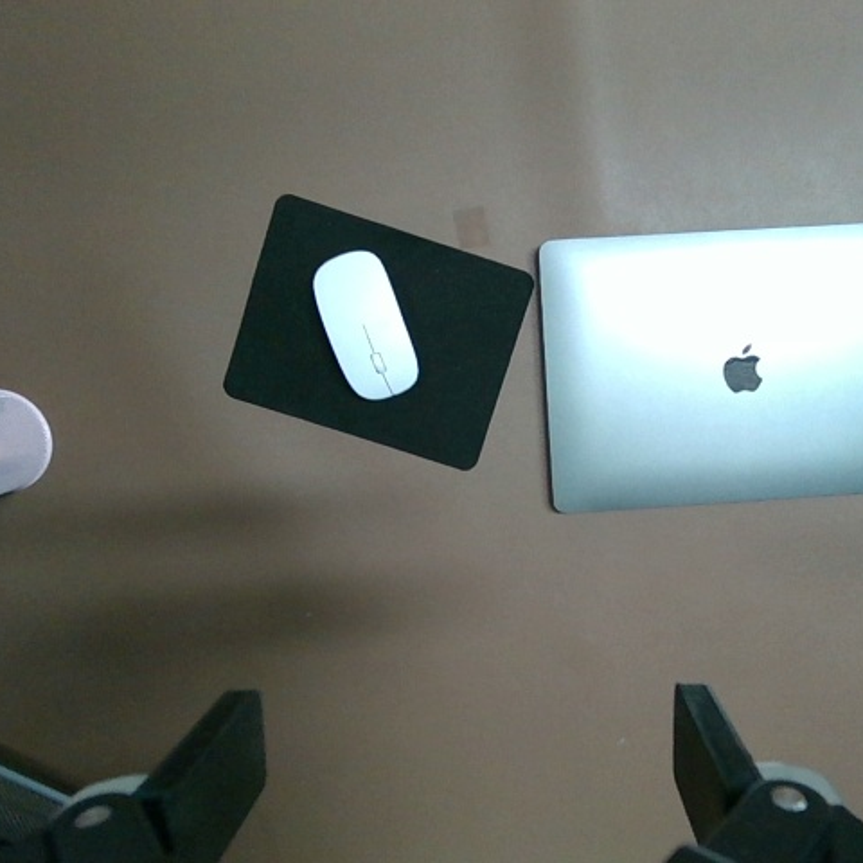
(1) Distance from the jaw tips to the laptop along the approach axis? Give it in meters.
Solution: 0.386m.
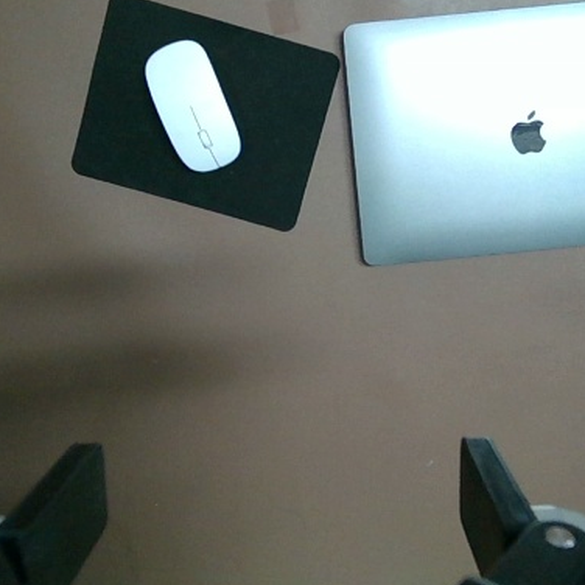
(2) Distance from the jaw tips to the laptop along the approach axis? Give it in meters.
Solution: 0.373m.
